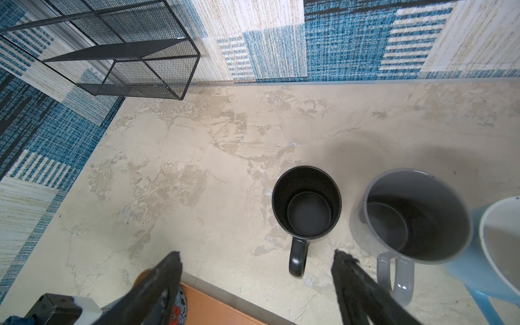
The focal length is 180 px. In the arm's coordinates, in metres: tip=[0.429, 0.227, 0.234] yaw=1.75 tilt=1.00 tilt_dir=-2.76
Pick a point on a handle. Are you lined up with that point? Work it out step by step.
Handle: pixel (300, 244)
Where the gripper would land if lowered straight down: (291, 266)
Gap right in the image ≈ 0.014 m
Gap up in the image ≈ 0.021 m
Image right, in the arm's axes = (cos(yaw), sin(yaw)) = (cos(1.75), sin(1.75)) = (-0.178, 0.984)
Image up, in the arm's axes = (-sin(yaw), cos(yaw)) = (-0.984, -0.178)
Move = gap right * image right + gap up * image up = 0.014 * (-0.178, 0.984) + 0.021 * (-0.984, -0.178) = (-0.023, 0.010) m
Goal = tip + move = (0.429, 0.227) + (-0.023, 0.010) = (0.406, 0.237) m
Length of the move = sqrt((-0.023)^2 + 0.010^2) = 0.025 m
Lined up (within 0.02 m)? 0.025 >= 0.02, so no
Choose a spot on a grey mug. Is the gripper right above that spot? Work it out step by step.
Grey mug: pixel (410, 221)
Where the gripper would land if lowered straight down: (291, 266)
Gap right in the image ≈ 0.157 m
Gap up in the image ≈ 0.049 m
Image right, in the arm's axes = (cos(yaw), sin(yaw)) = (cos(1.75), sin(1.75)) = (-0.178, 0.984)
Image up, in the arm's axes = (-sin(yaw), cos(yaw)) = (-0.984, -0.178)
Move = gap right * image right + gap up * image up = 0.157 * (-0.178, 0.984) + 0.049 * (-0.984, -0.178) = (-0.076, 0.146) m
Goal = tip + move = (0.429, 0.227) + (-0.076, 0.146) = (0.353, 0.373) m
Length of the move = sqrt((-0.076)^2 + 0.146^2) = 0.165 m
Lined up (within 0.02 m)? 0.165 >= 0.02, so no
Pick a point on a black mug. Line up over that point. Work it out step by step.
Black mug: pixel (306, 192)
Where the gripper would land if lowered straight down: (291, 266)
Gap right in the image ≈ 0.027 m
Gap up in the image ≈ 0.103 m
Image right, in the arm's axes = (cos(yaw), sin(yaw)) = (cos(1.75), sin(1.75)) = (-0.178, 0.984)
Image up, in the arm's axes = (-sin(yaw), cos(yaw)) = (-0.984, -0.178)
Move = gap right * image right + gap up * image up = 0.027 * (-0.178, 0.984) + 0.103 * (-0.984, -0.178) = (-0.106, 0.008) m
Goal = tip + move = (0.429, 0.227) + (-0.106, 0.008) = (0.323, 0.235) m
Length of the move = sqrt((-0.106)^2 + 0.008^2) = 0.106 m
Already lined up (within 0.02 m)? 0.106 >= 0.02, so no
